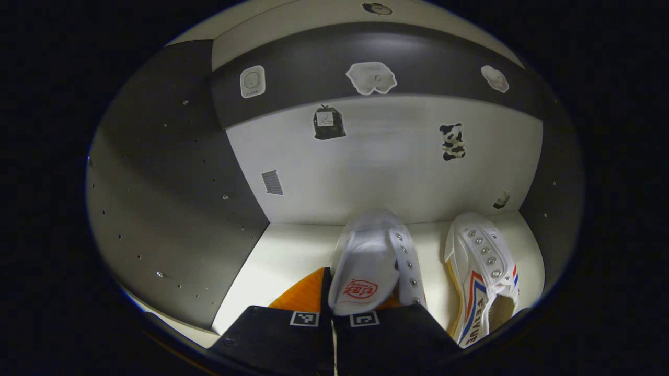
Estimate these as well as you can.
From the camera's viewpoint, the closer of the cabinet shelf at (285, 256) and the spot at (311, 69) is the spot at (311, 69).
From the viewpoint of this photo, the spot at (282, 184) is 23.8 centimeters away.
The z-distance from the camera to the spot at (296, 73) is 13.8 centimeters.
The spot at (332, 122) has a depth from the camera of 17.0 centimeters.
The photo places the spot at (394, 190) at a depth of 20.7 centimeters.
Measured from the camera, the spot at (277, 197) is 25.8 centimeters away.
